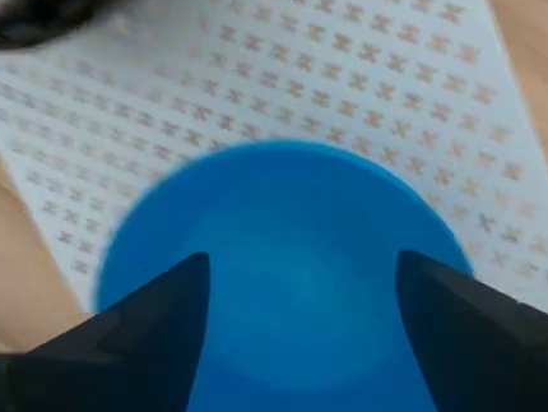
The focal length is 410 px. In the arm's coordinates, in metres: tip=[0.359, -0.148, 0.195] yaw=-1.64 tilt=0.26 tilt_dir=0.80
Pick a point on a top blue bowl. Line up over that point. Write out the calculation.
Top blue bowl: at (283, 246)
Spot straight below the gripper: (319, 225)
Gap right in the image: about -0.013 m
Gap up in the image: about -0.010 m
Image right, in the arm's axes = (cos(yaw), sin(yaw)) = (cos(-1.64), sin(-1.64)) = (-0.069, -0.998)
Image up, in the arm's axes = (-sin(yaw), cos(yaw)) = (0.998, -0.069)
Move = gap right * image right + gap up * image up = -0.013 * (-0.069, -0.998) + (-0.010) * (0.998, -0.069) = (-0.009, 0.014) m
New position = tip + move = (0.359, -0.148) + (-0.009, 0.014) = (0.350, -0.134) m
Distance to move = sqrt((-0.009)^2 + 0.014^2) = 0.017 m
Lined up before the move (within 0.02 m)? 0.017 < 0.02, so yes
